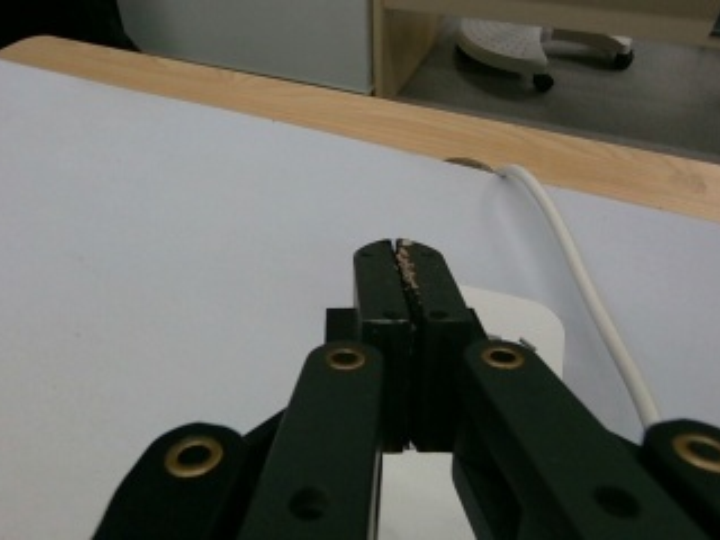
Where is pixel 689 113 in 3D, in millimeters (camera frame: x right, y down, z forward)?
(1047, -497, 1558)

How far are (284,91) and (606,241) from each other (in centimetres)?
31.9

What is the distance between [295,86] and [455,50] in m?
1.66

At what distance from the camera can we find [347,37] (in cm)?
134.6

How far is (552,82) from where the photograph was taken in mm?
1691

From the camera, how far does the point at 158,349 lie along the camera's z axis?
0.24 meters

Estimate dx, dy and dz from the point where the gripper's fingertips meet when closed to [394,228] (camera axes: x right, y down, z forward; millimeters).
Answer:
(14, -31, 180)

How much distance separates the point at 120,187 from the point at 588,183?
0.33 meters

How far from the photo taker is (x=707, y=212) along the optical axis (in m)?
0.33

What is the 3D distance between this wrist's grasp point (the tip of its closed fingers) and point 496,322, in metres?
0.10

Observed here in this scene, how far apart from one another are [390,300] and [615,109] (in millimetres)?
1797

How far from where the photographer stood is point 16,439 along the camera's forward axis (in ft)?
0.67

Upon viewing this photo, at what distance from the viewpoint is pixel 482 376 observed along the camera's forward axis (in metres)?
0.07

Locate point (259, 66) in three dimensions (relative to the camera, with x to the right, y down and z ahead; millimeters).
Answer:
(-311, -631, 1506)

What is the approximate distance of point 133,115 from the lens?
39.7cm

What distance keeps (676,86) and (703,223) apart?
1760mm

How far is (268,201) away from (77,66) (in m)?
0.36

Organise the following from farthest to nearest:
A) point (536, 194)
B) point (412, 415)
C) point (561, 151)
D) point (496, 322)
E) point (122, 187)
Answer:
point (561, 151) → point (122, 187) → point (536, 194) → point (496, 322) → point (412, 415)

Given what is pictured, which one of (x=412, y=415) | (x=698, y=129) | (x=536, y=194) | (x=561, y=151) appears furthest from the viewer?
(x=698, y=129)

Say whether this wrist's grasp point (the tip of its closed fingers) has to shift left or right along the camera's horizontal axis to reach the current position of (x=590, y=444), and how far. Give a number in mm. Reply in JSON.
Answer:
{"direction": "right", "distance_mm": 19}

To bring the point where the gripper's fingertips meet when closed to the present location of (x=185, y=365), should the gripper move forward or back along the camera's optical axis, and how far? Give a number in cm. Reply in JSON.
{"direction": "forward", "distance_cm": 11.7}

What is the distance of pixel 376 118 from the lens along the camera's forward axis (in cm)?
42.1

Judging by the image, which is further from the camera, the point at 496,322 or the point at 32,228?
the point at 32,228

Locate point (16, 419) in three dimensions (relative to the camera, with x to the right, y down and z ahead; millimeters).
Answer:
(-151, 66, 212)

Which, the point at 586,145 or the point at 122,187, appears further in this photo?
the point at 586,145

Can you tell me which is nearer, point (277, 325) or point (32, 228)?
point (277, 325)

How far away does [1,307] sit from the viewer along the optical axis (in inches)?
10.13
